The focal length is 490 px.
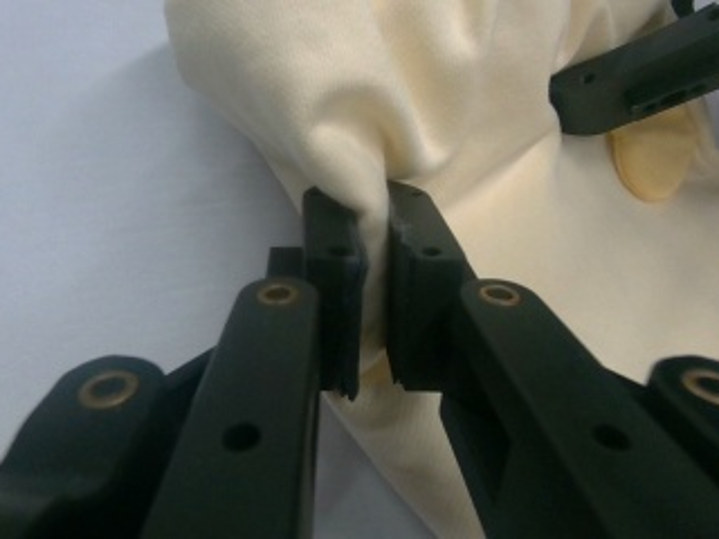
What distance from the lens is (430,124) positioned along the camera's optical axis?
103 millimetres

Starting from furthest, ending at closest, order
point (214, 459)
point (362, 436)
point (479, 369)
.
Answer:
point (362, 436) > point (479, 369) > point (214, 459)

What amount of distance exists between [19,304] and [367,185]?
2.92 inches

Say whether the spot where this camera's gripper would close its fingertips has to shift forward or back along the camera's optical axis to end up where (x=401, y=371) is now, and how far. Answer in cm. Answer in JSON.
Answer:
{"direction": "back", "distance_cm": 2.0}

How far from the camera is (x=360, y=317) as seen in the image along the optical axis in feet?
0.279

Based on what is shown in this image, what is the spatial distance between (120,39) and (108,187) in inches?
1.69

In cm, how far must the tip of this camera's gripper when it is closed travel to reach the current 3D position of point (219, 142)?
4.6

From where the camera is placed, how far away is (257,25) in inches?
3.24

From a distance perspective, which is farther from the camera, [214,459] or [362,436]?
[362,436]

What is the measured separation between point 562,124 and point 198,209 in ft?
0.338

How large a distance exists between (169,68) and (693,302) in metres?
0.176

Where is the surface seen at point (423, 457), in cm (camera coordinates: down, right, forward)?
(3.8, 1.3, 9.8)

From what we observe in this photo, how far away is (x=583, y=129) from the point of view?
140 millimetres

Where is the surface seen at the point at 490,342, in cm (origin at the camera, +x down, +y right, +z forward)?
(1.0, 1.7, 6.6)

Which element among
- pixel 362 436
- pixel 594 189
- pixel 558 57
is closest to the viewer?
pixel 362 436

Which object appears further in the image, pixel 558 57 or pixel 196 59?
pixel 558 57

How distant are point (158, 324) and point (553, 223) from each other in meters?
0.112

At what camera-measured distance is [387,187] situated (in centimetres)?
10.5

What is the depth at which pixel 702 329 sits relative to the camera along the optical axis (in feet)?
0.536

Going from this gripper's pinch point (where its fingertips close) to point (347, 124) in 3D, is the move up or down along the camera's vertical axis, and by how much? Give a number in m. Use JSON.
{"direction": "up", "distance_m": 0.022}

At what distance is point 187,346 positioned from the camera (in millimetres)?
103

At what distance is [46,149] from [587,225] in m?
0.150

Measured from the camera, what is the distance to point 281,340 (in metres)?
0.065

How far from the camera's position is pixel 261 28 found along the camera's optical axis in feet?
0.270

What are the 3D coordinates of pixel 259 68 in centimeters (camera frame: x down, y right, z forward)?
(-3.5, -1.7, 8.3)

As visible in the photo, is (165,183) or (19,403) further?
(165,183)

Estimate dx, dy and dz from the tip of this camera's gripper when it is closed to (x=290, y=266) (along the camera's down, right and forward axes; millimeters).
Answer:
(4, -10, -18)
